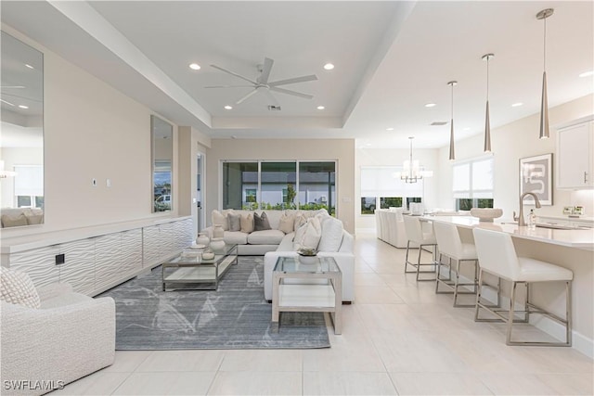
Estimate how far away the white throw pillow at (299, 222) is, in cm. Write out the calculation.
Endpoints: (305, 216), (293, 228)
Actual size ≈ 35.2 cm
Apparent size = √((305 − 293)² + (228 − 216)²) = 17 px
Focal length ≈ 290 px
Distance = focal length × actual size / apparent size = 290 × 35.2 / 17 = 600.5 cm
